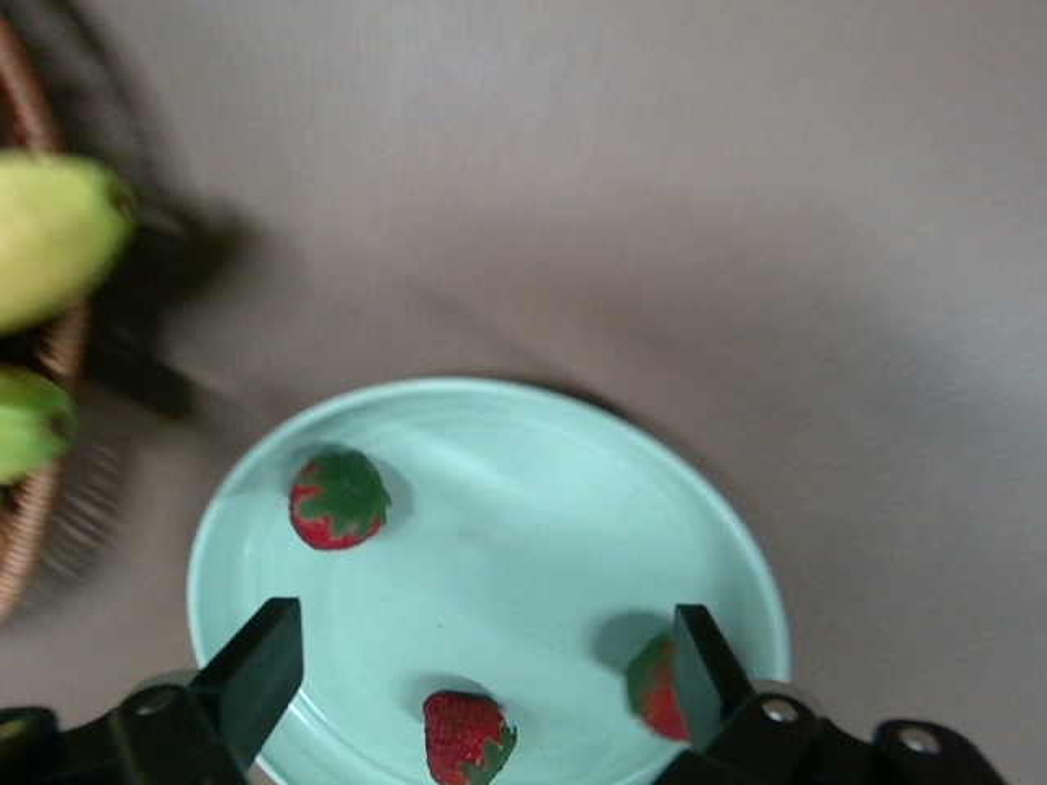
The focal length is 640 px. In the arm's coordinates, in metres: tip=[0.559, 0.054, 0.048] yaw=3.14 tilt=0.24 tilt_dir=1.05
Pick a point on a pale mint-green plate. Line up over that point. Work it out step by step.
Pale mint-green plate: pixel (540, 491)
Spot straight below the gripper: (517, 535)
Gap right in the picture ≈ 0.009 m
Gap up in the picture ≈ 0.017 m
Picture right, in the arm's axes = (cos(yaw), sin(yaw)) = (cos(3.14), sin(3.14)) = (-1.000, 0.002)
Picture up, in the arm's axes = (-sin(yaw), cos(yaw)) = (-0.002, -1.000)
Move = gap right · picture right + gap up · picture up = 0.009 · (-1.000, 0.002) + 0.017 · (-0.002, -1.000) = (-0.009, -0.017) m
Target = tip + move = (0.559, 0.054) + (-0.009, -0.017) = (0.550, 0.037) m
Distance to move = √((-0.009)² + (-0.017)²) = 0.019 m
Lined up already (within 0.02 m)? 0.019 < 0.02, so yes
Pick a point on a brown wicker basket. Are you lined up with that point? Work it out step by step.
Brown wicker basket: pixel (33, 540)
Spot straight below the gripper: (517, 535)
Gap right in the picture ≈ -0.157 m
Gap up in the picture ≈ 0.006 m
Picture right, in the arm's axes = (cos(yaw), sin(yaw)) = (cos(3.14), sin(3.14)) = (-1.000, 0.002)
Picture up, in the arm's axes = (-sin(yaw), cos(yaw)) = (-0.002, -1.000)
Move = gap right · picture right + gap up · picture up = -0.157 · (-1.000, 0.002) + 0.006 · (-0.002, -1.000) = (0.157, -0.006) m
Target = tip + move = (0.559, 0.054) + (0.157, -0.006) = (0.716, 0.048) m
Distance to move = √(0.157² + (-0.006)²) = 0.157 m
Lined up (within 0.02 m)? 0.157 ≥ 0.02, so no
